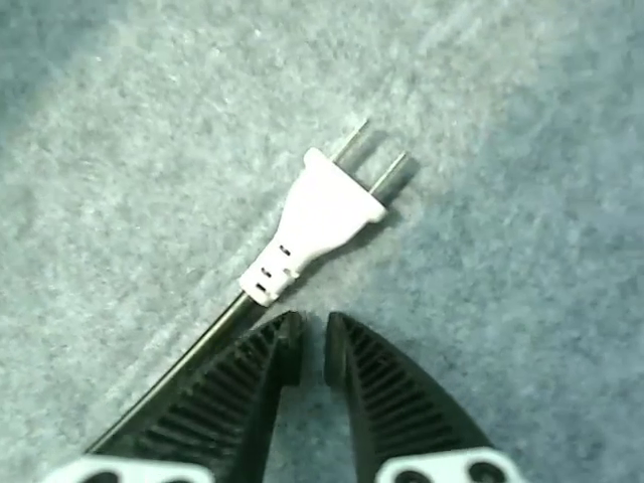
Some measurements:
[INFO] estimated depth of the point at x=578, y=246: 14 centimeters
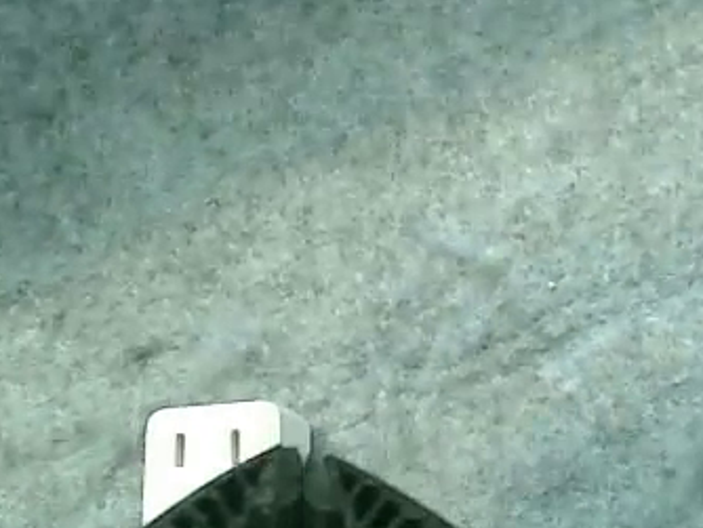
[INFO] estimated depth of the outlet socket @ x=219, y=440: 19 centimeters
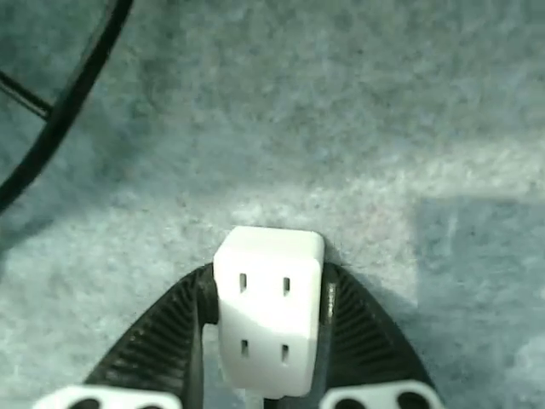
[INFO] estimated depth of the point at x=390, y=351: 9 centimeters
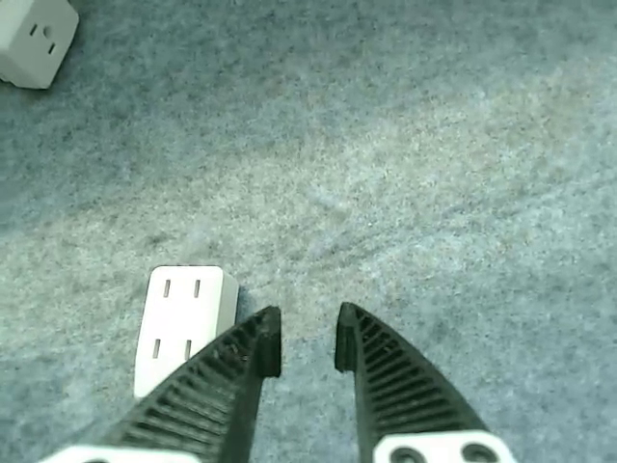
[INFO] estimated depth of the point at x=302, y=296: 18 centimeters
